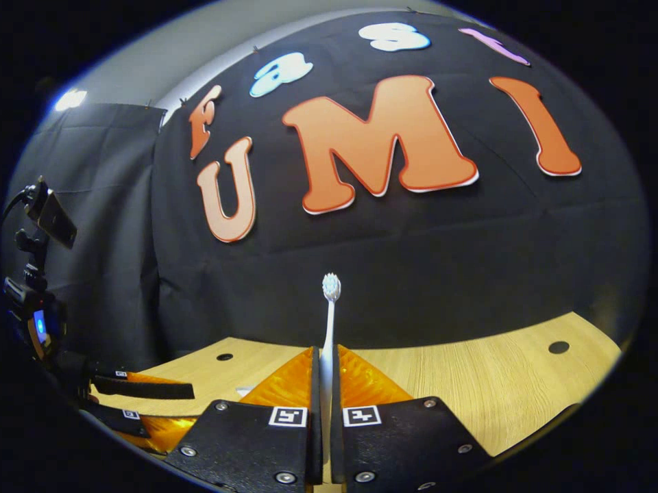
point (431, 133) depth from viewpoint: 33.5 cm.
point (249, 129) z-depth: 52.3 cm.
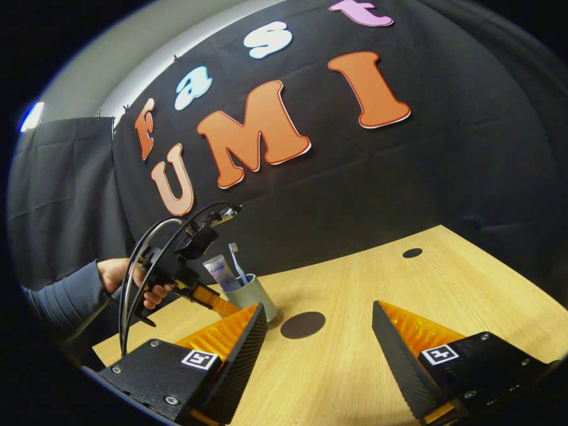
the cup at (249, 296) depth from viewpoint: 36.5 cm.
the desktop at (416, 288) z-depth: 29.2 cm.
